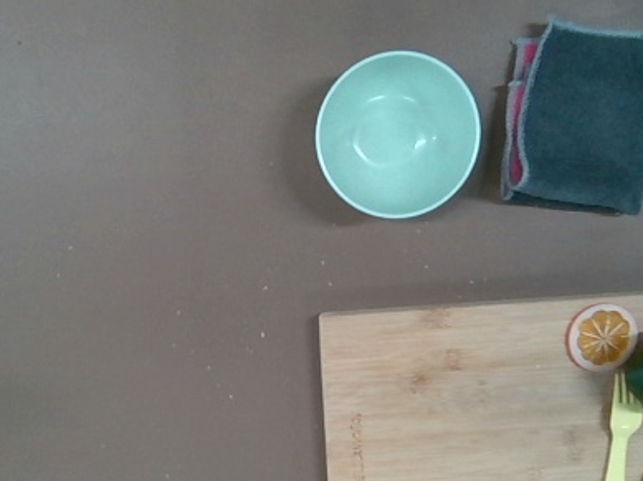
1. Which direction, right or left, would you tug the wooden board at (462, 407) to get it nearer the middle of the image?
left
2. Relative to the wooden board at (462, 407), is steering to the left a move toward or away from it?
away from
